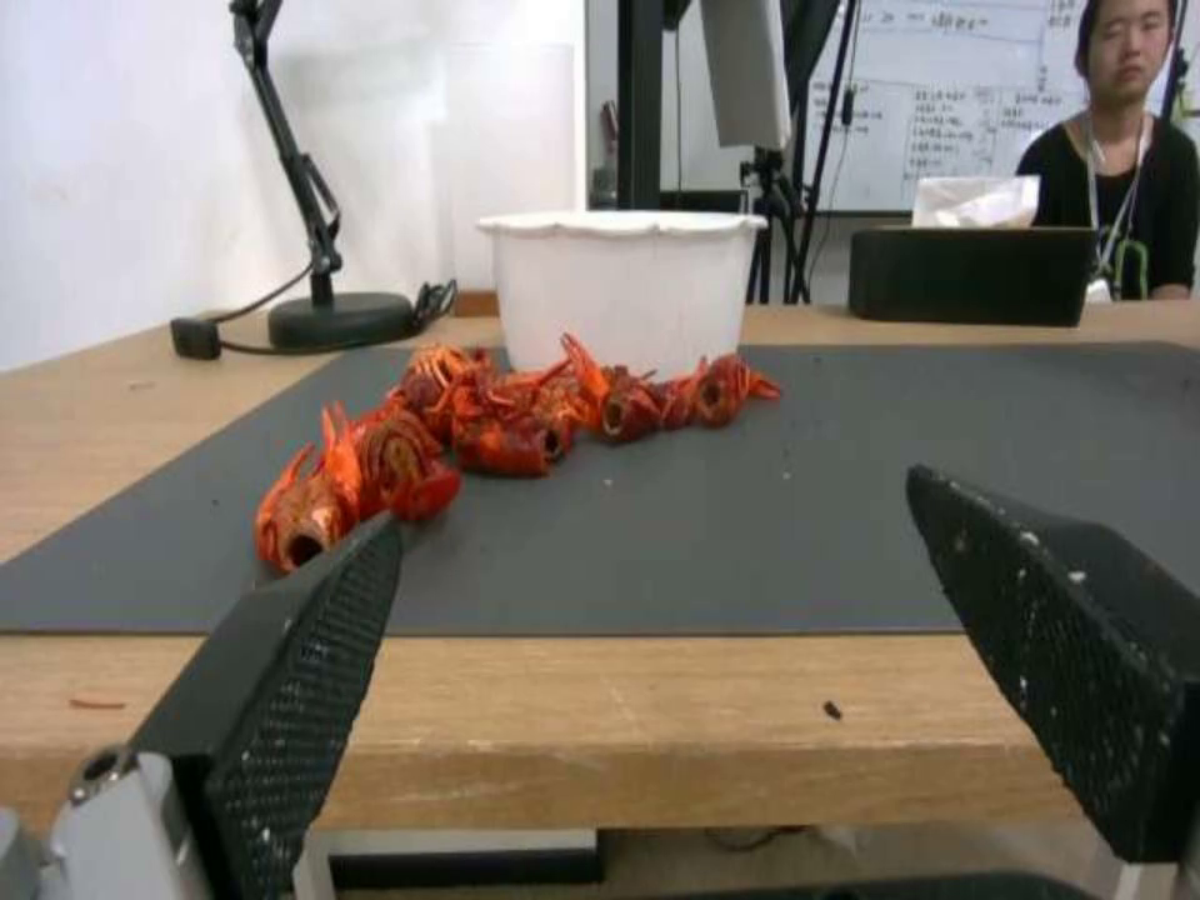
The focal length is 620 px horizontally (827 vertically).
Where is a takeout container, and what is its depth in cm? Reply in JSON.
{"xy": [648, 285], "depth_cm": 39.6}
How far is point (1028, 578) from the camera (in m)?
0.086
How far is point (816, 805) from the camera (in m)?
0.169
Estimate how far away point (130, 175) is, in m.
0.744
